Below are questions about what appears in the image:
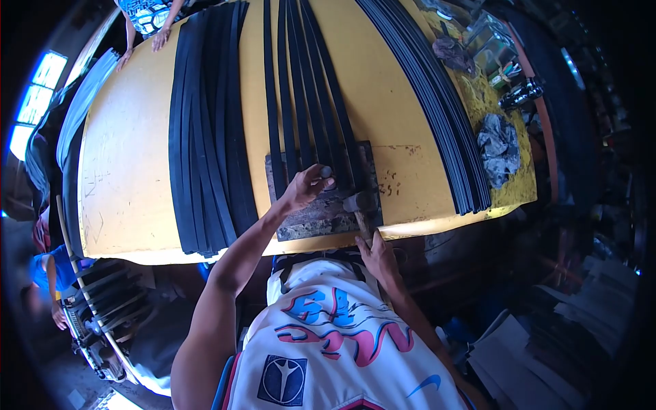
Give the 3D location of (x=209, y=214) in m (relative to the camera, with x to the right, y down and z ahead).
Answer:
(-0.340, -0.008, 0.554)

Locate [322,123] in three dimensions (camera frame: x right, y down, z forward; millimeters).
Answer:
(-7, -264, 557)

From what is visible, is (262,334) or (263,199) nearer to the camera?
(262,334)

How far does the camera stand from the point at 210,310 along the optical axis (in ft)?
0.896

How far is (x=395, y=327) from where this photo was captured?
27.5cm

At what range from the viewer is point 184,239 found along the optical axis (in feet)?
1.812

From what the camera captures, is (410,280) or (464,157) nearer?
(464,157)

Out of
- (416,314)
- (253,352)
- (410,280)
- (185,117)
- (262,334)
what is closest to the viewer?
(253,352)

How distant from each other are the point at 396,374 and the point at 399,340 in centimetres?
6.1

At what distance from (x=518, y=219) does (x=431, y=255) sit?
909mm

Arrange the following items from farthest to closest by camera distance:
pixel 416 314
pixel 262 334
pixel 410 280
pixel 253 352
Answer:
pixel 410 280 → pixel 416 314 → pixel 262 334 → pixel 253 352

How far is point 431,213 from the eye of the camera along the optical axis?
586 millimetres

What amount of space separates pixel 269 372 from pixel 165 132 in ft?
2.563

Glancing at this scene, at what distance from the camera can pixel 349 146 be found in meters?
0.551

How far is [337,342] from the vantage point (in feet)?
0.829

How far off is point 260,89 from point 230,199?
36.0 cm

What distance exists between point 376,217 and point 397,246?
826 mm

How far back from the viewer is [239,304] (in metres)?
1.103

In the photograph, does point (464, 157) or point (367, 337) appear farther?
point (464, 157)

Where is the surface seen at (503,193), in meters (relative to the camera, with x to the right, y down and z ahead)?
(0.683, -0.088, 0.582)

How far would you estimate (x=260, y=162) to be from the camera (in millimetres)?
569

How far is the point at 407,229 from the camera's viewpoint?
0.598 meters

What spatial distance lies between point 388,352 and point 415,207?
1.498 ft
